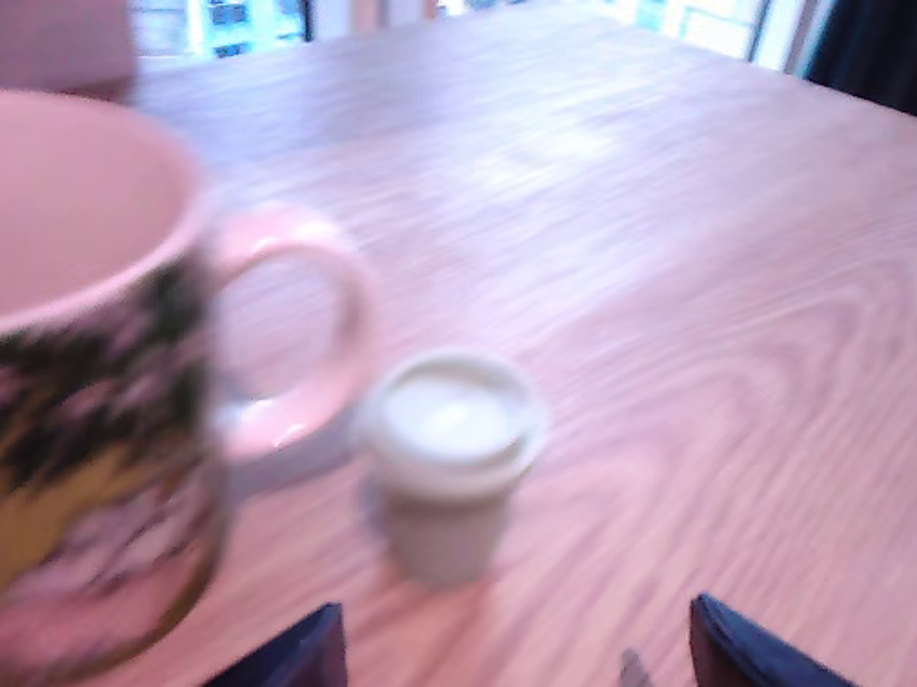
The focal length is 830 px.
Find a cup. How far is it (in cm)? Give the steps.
Location: (64, 262)
Edges: (132, 113), (132, 653)
Size in pixels = 653 - 113 = 540 px
True size ~ 10.0 cm
Distance from the camera = focal length * true size / size in pixels = 830 * 10.0 / 540 = 15.4 cm
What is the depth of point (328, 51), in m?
0.454
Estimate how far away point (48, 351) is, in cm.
10.6
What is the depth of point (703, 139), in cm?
40.1
